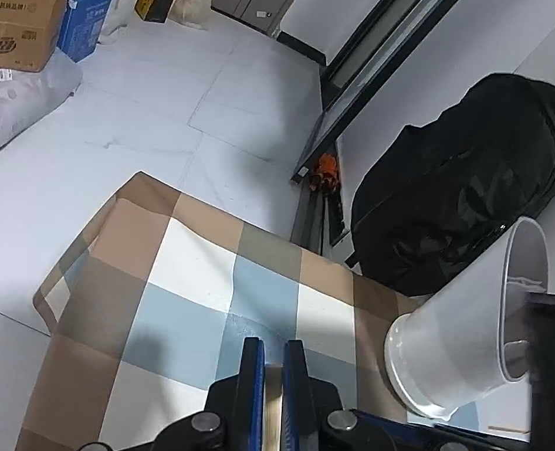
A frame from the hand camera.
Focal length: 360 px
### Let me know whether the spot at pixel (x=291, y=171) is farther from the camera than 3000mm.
no

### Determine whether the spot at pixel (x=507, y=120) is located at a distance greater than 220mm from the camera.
yes

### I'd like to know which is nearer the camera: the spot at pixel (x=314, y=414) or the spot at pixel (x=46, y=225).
the spot at pixel (x=314, y=414)

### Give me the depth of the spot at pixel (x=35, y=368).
467mm

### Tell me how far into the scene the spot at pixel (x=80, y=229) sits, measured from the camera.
680mm

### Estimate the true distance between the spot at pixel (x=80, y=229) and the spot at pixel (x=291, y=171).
725mm

